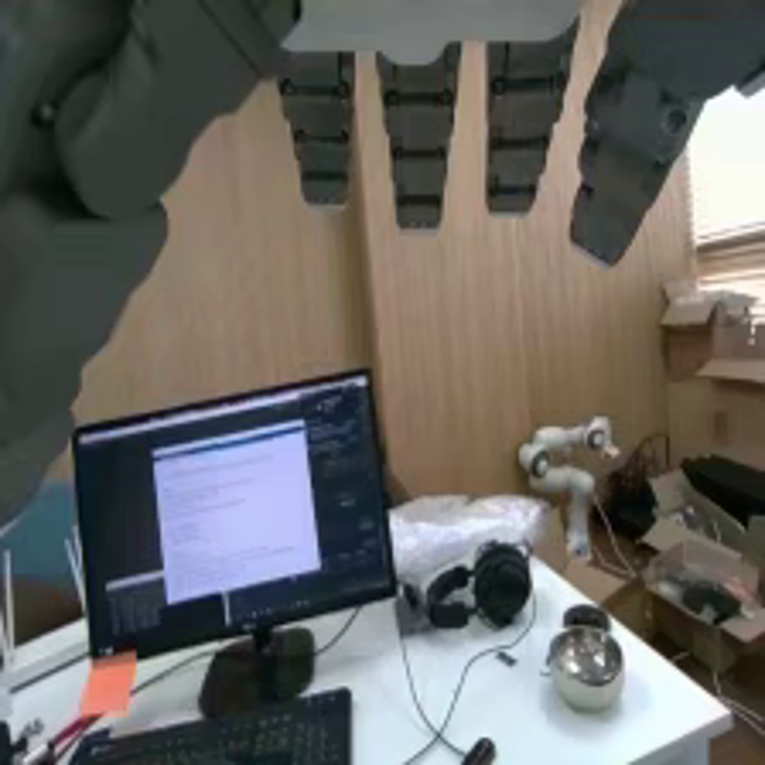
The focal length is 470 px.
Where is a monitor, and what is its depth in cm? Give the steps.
Location: (251, 513)
Edge pixels: (82, 548), (380, 489)
Size in the image = √((380 − 82)² + (548 − 489)²) = 304 px
True size ≈ 53.5 cm
Depth = focal length × true size ÷ size in the image = 470 × 53.5 ÷ 304 = 82.7 cm
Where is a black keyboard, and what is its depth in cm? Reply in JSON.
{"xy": [312, 729], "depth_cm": 71.5}
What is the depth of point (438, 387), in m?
2.56
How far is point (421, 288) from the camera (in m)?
2.52
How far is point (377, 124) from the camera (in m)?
2.42
